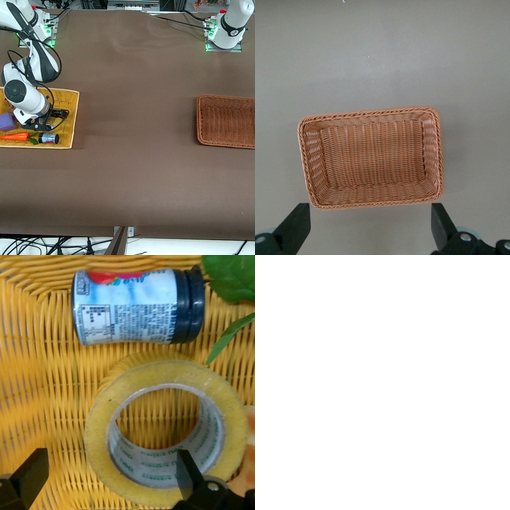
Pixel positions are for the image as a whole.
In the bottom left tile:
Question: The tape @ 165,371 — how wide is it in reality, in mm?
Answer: 112 mm.

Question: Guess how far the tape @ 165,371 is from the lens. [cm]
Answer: 13.6 cm.

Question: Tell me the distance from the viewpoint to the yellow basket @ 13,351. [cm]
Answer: 16.3 cm.

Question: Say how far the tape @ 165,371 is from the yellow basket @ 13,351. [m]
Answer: 0.113 m.

